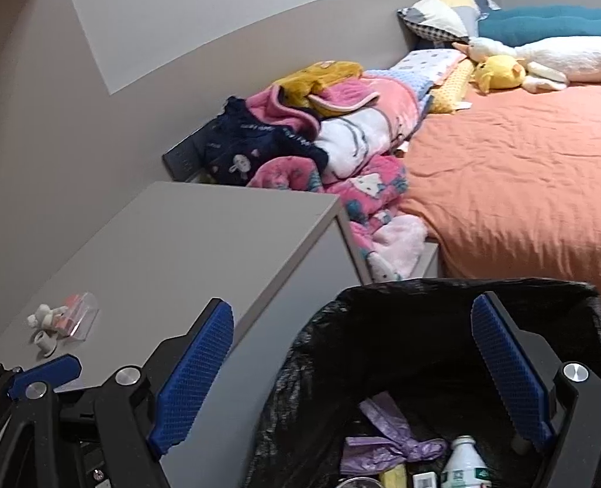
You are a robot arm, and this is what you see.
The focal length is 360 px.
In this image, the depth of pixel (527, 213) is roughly 666 mm.
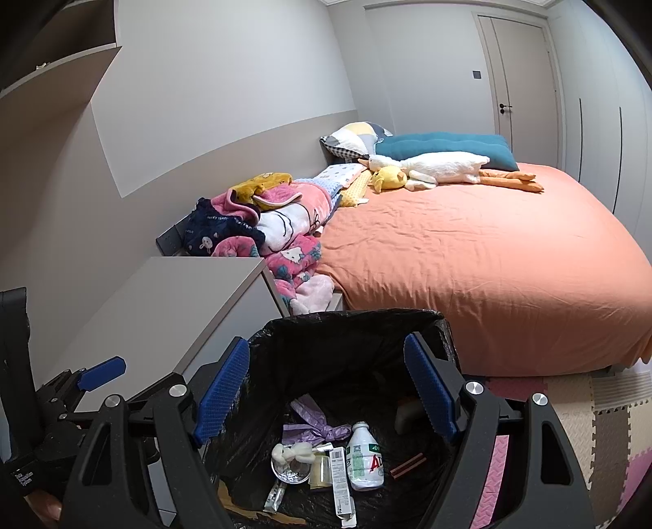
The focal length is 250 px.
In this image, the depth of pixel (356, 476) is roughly 320 mm.
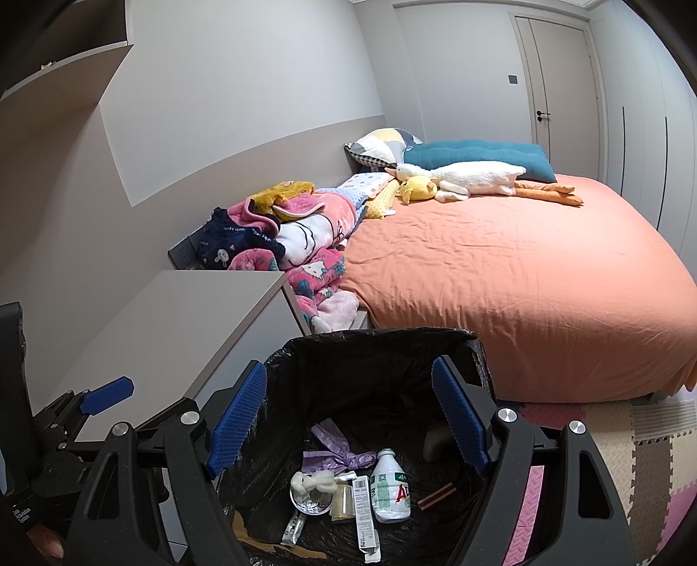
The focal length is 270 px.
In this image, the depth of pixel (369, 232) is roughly 1157 mm.
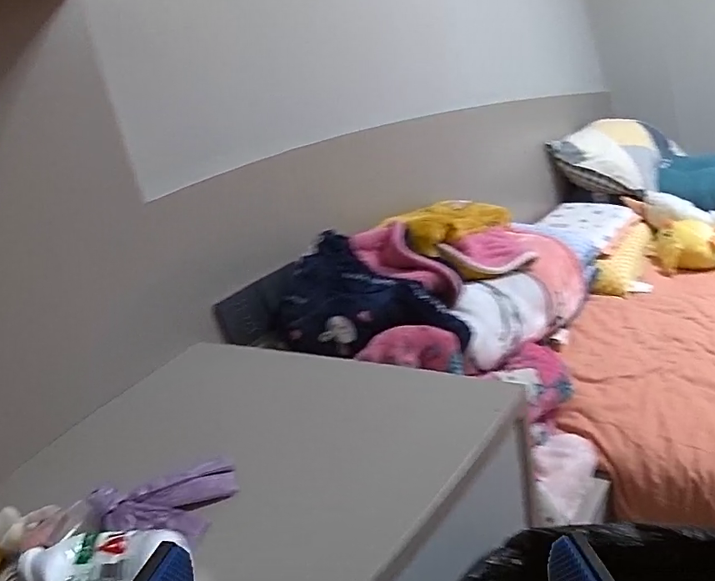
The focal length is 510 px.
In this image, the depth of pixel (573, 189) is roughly 1817 mm.
